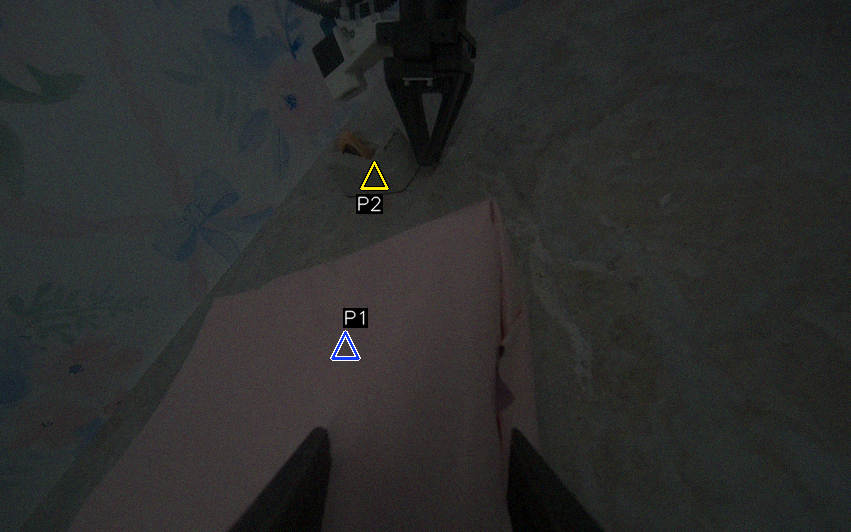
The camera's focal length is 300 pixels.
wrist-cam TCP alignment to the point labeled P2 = 0.045 meters left; 0.030 meters up
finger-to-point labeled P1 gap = 0.045 meters
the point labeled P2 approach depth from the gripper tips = 0.276 meters
